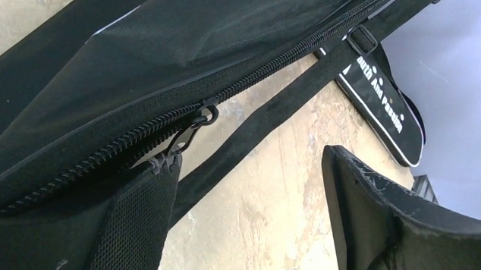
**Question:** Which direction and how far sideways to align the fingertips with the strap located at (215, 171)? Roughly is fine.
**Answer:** I need to move sideways to line up with the strap located at (215, 171), and the move is 0.04 metres to the left.

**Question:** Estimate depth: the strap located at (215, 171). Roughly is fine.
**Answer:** From the lens, the strap located at (215, 171) is about 0.28 metres away.

